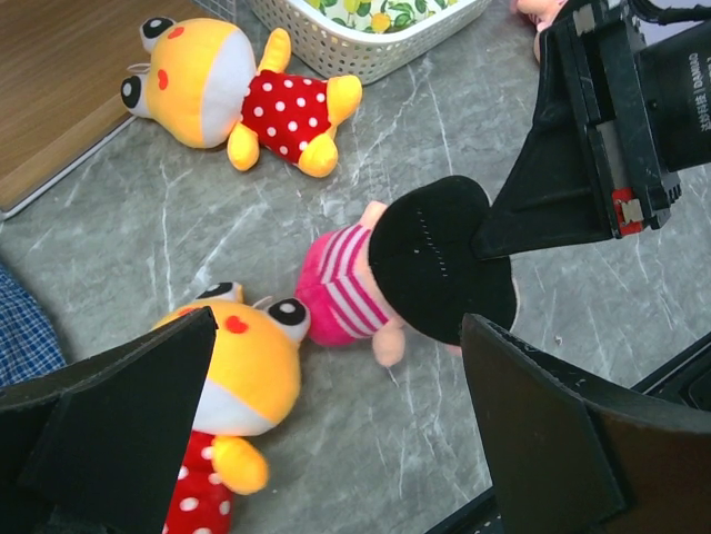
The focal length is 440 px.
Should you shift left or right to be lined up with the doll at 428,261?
right
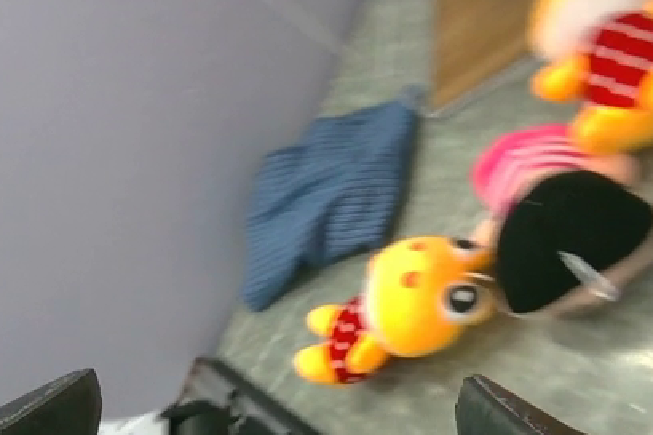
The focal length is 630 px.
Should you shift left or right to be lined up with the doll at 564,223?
right
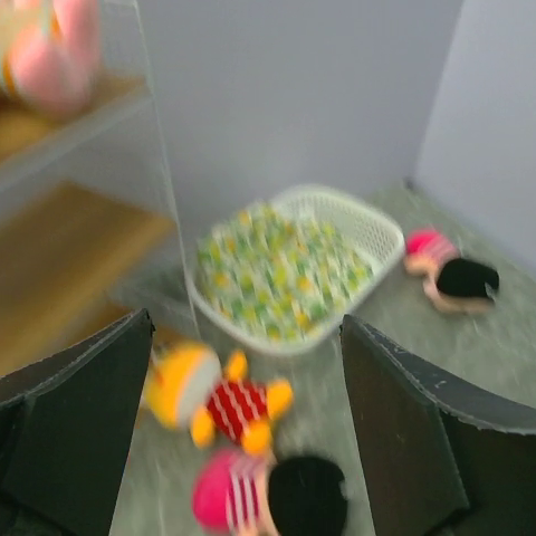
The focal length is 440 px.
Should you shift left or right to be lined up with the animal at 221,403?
left
